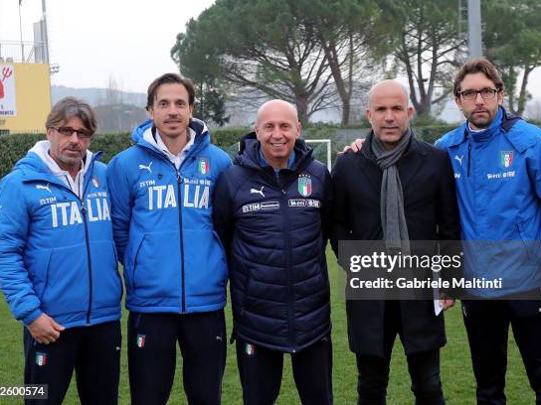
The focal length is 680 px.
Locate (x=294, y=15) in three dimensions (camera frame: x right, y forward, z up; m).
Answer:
(1.16, 32.27, 8.91)

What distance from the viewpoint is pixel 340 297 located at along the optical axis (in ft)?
26.4

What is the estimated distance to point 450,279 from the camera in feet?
12.3

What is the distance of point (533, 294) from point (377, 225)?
0.91 meters

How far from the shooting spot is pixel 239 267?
3453 mm

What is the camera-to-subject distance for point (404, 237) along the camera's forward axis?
11.4 ft

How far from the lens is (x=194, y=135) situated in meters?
3.66

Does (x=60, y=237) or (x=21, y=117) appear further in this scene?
(x=21, y=117)

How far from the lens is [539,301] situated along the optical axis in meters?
3.56

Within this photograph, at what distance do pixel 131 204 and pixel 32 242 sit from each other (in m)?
0.53

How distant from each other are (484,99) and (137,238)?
1970mm

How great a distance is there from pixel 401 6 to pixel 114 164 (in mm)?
33048

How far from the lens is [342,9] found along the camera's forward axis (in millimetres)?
31863

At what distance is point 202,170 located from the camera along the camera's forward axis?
3580 mm

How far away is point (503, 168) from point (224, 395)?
255 cm

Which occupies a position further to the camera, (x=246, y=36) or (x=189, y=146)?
(x=246, y=36)

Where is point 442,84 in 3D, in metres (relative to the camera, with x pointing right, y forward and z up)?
(9.68, 38.17, 6.65)

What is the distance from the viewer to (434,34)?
36713 mm

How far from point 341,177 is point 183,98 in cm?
93

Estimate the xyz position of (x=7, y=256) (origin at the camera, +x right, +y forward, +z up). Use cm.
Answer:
(-124, 323, -26)
